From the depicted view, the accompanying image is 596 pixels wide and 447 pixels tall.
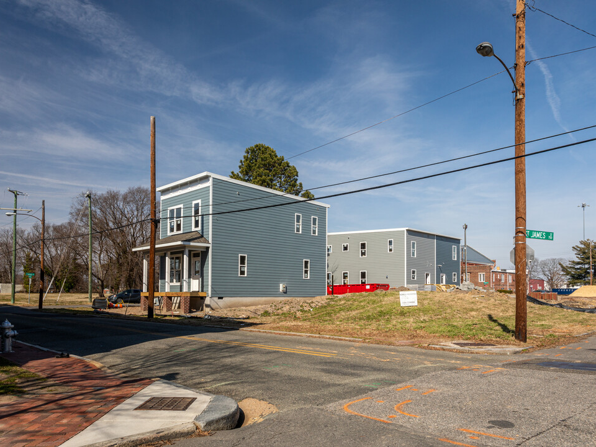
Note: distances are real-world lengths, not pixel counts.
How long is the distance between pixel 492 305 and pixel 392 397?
19189 mm

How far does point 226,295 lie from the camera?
1174 inches

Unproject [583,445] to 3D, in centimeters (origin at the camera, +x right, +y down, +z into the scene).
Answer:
(303, 235, 476)

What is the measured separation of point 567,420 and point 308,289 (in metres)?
31.0

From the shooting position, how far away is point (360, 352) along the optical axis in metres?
11.6

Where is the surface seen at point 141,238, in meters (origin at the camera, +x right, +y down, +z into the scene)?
(-22.33, 2.09, 63.38)

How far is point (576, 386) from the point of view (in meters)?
7.41

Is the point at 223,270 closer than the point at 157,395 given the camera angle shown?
No

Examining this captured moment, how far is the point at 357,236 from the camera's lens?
51.6m

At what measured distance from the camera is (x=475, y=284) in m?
67.6

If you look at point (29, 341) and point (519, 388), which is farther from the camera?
point (29, 341)

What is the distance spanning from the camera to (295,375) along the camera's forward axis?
28.3ft

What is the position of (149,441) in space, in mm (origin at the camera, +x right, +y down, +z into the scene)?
(-1669, 2452, 4996)

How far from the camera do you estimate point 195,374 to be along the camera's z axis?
8909 mm

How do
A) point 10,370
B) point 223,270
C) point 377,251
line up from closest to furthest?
point 10,370 < point 223,270 < point 377,251

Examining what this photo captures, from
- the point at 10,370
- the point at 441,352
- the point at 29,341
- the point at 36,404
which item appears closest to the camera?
the point at 36,404

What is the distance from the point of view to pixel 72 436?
16.0ft

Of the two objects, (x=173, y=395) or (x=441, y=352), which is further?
(x=441, y=352)

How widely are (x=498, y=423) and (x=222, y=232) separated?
25.7 m

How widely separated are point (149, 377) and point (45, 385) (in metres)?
1.80

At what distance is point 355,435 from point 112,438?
271 centimetres

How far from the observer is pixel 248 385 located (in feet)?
25.9

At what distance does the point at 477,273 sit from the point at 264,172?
38.2 meters
